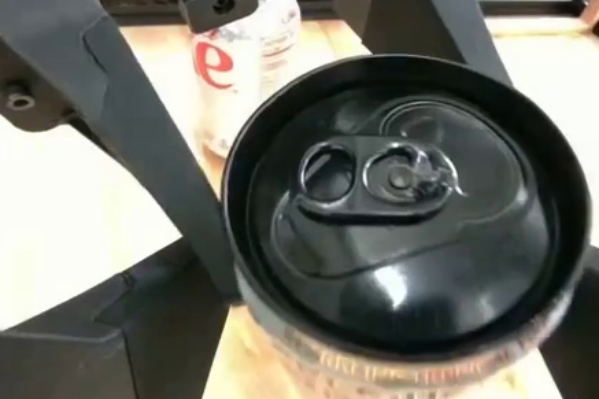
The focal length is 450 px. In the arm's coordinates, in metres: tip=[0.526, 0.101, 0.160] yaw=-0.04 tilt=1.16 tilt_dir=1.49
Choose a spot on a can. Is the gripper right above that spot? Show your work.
Can: pixel (403, 200)
Going straight down, the gripper lands at: (381, 239)
Gap right in the picture: about -0.004 m
Gap up in the picture: about -0.018 m (measured in the arm's xy plane; from this camera angle, the point appears above the landing spot)
Picture right, in the arm's axes = (cos(yaw), sin(yaw)) = (cos(-0.04), sin(-0.04)) = (0.999, -0.040)
Picture up, in the arm's axes = (-sin(yaw), cos(yaw)) = (0.040, 0.999)
Move = gap right * picture right + gap up * picture up = -0.004 * (0.999, -0.040) + (-0.018) * (0.040, 0.999) = (-0.005, -0.018) m
New position = tip + move = (0.526, 0.101) + (-0.005, -0.018) = (0.521, 0.083) m
Distance to move = sqrt((-0.005)^2 + (-0.018)^2) = 0.019 m
Lined up (within 0.02 m)? 0.019 < 0.02, so yes
